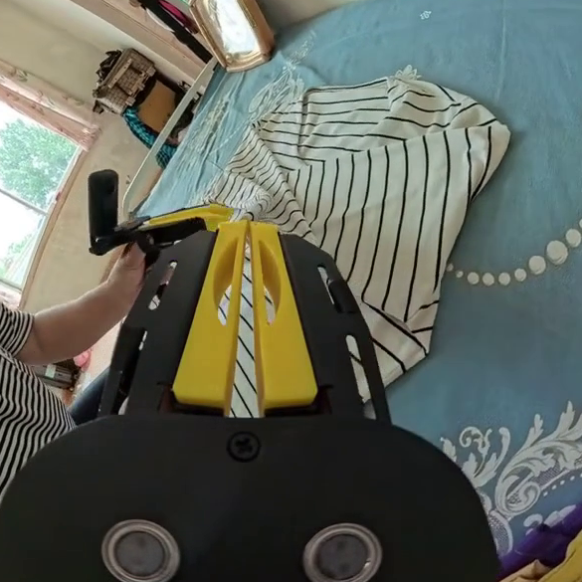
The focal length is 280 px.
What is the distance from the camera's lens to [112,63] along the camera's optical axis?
1772 millimetres

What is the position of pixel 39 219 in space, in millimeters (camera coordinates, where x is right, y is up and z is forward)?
(-3722, 891, 2955)

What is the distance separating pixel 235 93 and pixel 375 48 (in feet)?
2.35

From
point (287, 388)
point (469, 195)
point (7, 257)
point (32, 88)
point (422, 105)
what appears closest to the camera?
point (287, 388)

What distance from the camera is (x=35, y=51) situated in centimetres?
161.7

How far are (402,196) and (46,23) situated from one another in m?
4.62

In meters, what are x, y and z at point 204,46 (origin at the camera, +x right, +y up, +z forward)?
(-0.443, 1.342, 1.100)

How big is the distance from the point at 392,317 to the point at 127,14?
2.88 m

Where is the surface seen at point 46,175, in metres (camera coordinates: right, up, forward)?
(-3.441, 1.482, 2.703)

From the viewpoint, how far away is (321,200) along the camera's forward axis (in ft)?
1.48

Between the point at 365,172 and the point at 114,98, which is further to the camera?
the point at 114,98

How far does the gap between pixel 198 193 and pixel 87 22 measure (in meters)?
2.92

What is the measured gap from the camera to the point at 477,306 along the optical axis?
0.875ft

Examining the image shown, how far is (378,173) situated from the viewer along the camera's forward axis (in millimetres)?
381

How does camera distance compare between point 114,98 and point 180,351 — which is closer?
point 180,351

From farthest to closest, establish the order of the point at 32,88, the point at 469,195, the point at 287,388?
1. the point at 32,88
2. the point at 469,195
3. the point at 287,388

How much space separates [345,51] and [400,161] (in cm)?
42.2

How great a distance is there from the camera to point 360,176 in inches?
15.97

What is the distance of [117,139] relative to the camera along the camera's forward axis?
9.507 feet

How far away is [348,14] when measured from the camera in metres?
0.54

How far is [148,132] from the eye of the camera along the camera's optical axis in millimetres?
2511

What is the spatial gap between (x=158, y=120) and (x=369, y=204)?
120.06 inches

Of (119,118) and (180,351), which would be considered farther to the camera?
(119,118)
